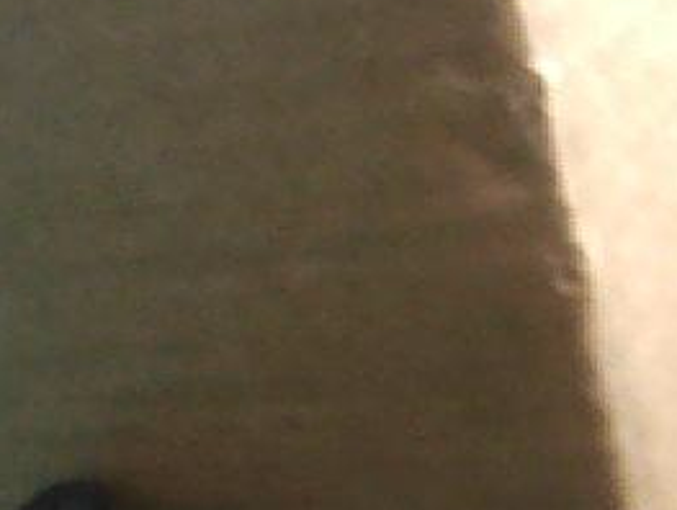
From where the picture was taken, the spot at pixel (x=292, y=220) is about 10 centimetres away.
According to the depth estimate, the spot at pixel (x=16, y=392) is 12 centimetres from the camera.
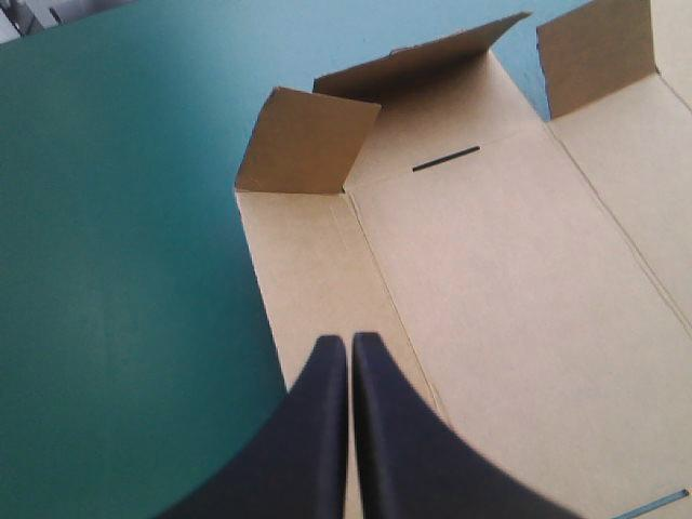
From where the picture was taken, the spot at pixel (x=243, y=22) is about 58 centimetres away.
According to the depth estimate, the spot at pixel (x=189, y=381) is 38 centimetres from the camera.
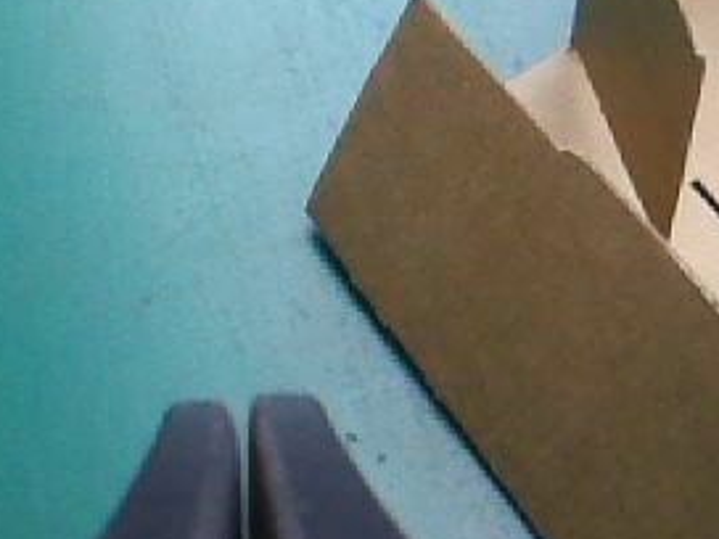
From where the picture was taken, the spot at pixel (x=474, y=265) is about 37 centimetres away.
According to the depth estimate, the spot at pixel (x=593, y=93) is 43 centimetres from the camera.
